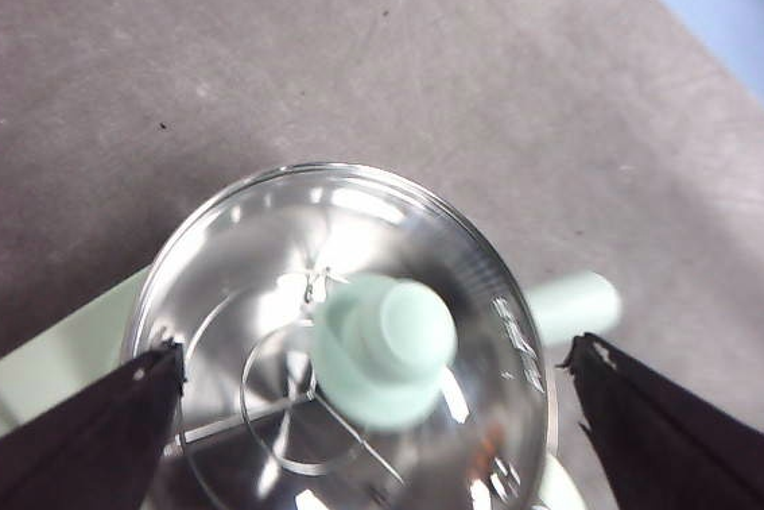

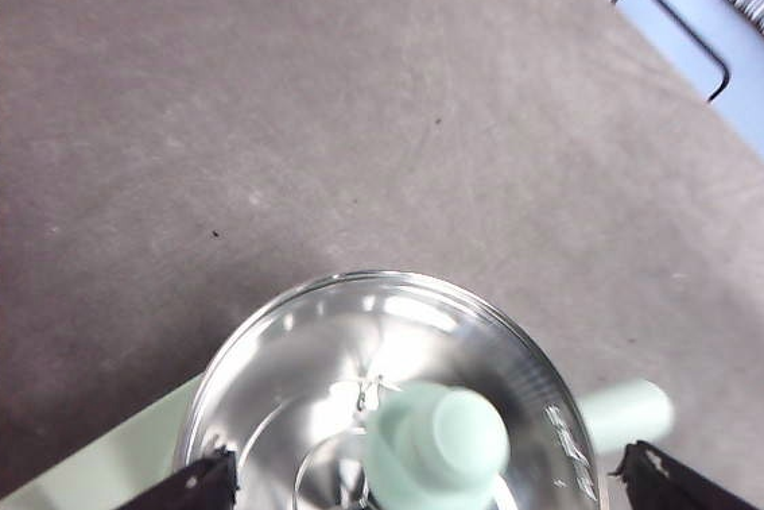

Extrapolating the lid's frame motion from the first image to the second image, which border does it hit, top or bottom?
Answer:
bottom
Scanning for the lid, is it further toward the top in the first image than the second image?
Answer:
yes
